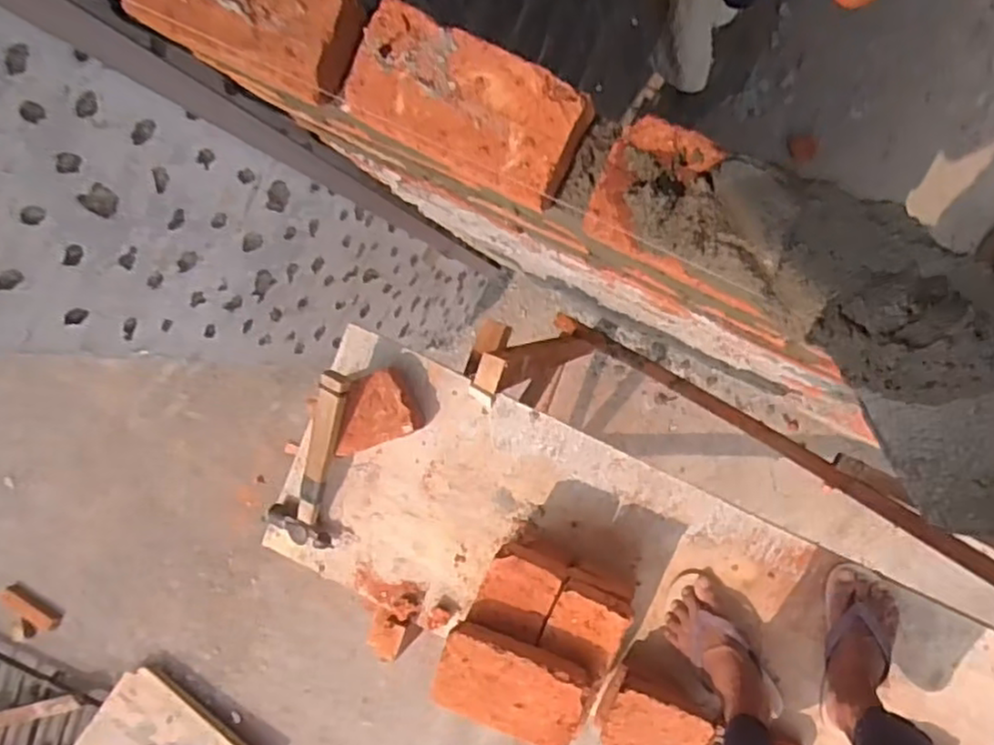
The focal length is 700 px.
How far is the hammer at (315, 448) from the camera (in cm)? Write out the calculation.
Opposite edges: (324, 371), (300, 544)
Physical size across the view ~ 26.6 cm
Apparent size = sqrt((324 - 300)**2 + (544 - 371)**2) = 175 px
Distance = focal length * physical size / apparent size = 700 * 26.6 / 175 = 106.4 cm
